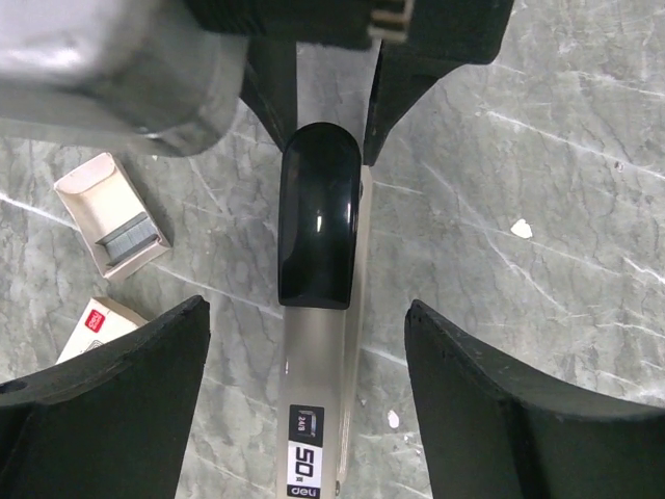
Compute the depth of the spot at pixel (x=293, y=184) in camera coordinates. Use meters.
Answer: 0.158
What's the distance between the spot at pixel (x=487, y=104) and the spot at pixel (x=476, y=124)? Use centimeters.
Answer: 1.1
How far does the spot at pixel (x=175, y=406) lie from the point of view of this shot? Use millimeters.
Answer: 114
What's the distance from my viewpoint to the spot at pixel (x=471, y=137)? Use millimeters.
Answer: 216
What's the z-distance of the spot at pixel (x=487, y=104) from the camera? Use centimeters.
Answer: 21.7
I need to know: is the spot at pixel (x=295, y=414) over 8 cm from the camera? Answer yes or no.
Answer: yes
